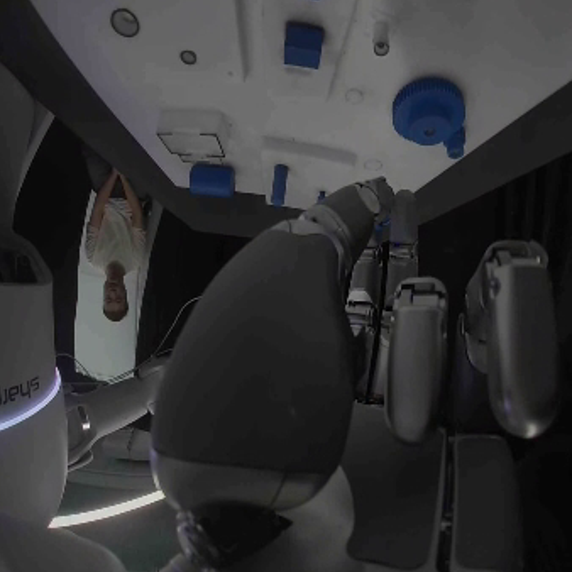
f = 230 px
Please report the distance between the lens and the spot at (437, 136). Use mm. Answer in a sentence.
Measured from the camera, the spot at (437, 136) is 142 mm away.
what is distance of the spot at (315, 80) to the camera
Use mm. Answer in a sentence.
The distance between the lens and the spot at (315, 80) is 138 mm.
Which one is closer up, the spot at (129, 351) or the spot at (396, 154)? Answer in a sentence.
Between the spot at (129, 351) and the spot at (396, 154), the one closer to the camera is the spot at (396, 154).
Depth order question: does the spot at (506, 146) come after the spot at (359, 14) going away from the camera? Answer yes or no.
yes
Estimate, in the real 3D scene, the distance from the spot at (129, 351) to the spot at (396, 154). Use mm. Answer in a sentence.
Measured point to point, the spot at (129, 351) and the spot at (396, 154) are 2064 mm apart.
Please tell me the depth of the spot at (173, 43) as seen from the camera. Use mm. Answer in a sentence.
The camera sees the spot at (173, 43) at a depth of 113 mm.
